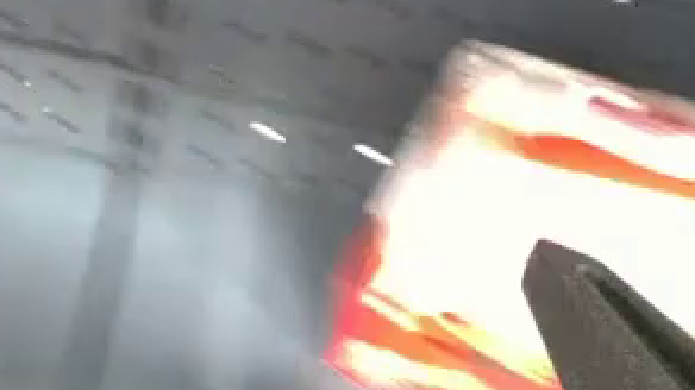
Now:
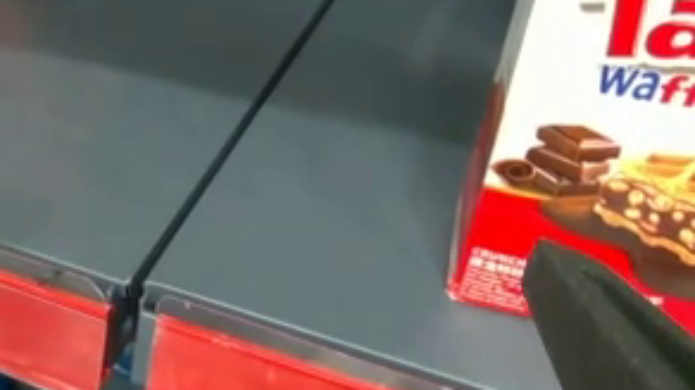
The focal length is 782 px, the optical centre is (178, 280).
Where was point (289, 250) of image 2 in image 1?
out of view
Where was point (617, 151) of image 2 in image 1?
out of view
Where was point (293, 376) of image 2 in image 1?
out of view
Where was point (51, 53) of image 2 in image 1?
out of view
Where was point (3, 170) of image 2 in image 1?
out of view
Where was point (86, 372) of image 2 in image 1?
out of view
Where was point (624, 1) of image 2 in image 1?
out of view
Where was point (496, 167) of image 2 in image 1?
out of view
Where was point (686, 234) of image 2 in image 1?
out of view
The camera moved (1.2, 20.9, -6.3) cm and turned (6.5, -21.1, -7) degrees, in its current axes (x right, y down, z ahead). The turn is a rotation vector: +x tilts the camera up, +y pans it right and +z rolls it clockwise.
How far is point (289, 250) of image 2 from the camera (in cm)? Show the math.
Match in image 1: out of view, so can't triangulate
Depth by eye ≈ 29.3 cm
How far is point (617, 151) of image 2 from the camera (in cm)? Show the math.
Match in image 1: out of view, so can't triangulate
Depth by eye ≈ 21.2 cm
